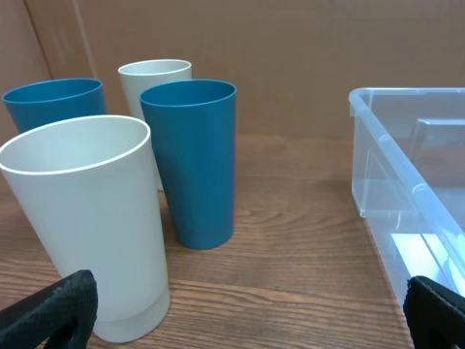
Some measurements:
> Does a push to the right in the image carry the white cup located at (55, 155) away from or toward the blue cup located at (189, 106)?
Toward
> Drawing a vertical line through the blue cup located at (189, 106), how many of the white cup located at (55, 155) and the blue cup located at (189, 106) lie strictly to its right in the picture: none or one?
None
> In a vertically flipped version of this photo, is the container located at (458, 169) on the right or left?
Right
